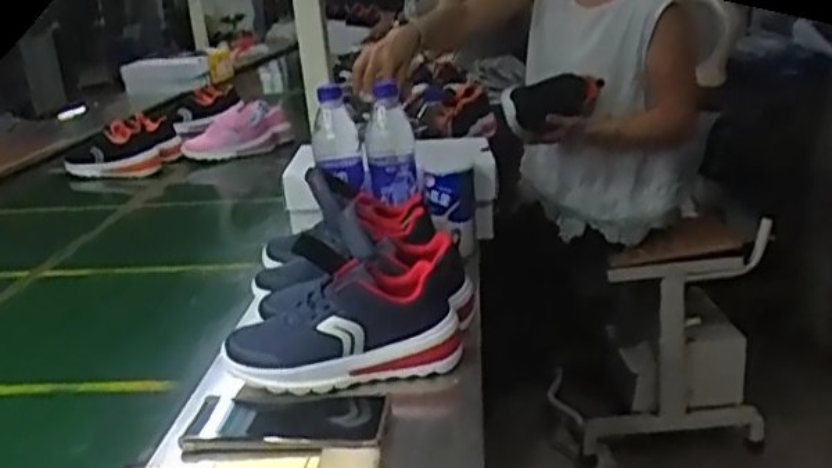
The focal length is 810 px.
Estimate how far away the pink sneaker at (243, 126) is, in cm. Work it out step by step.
Edges: (180, 147), (291, 126)
Real span across the view ≈ 24.8 cm
Span in pixels = sqrt((291 - 180)^2 + (147 - 126)^2) = 113 px
Depth = focal length * real span / span in pixels = 810 * 24.8 / 113 = 177.8 cm
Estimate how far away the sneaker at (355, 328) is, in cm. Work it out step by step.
Edges: (221, 354), (457, 315)
Real span across the view ≈ 22.1 cm
Span in pixels = sqrt((457 - 221)^2 + (354 - 315)^2) = 239 px
Depth = focal length * real span / span in pixels = 810 * 22.1 / 239 = 74.9 cm
